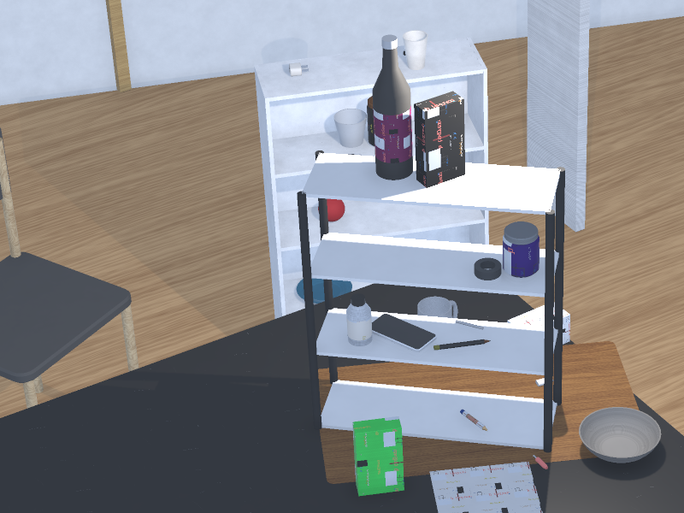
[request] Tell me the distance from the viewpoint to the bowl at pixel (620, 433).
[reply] 4.23 metres
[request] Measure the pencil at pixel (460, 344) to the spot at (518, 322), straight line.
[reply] 0.33 metres
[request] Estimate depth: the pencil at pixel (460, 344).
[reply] 4.18 metres
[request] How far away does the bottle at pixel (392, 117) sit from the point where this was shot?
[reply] 3.92 metres
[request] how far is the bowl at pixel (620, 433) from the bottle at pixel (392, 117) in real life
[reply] 0.87 metres
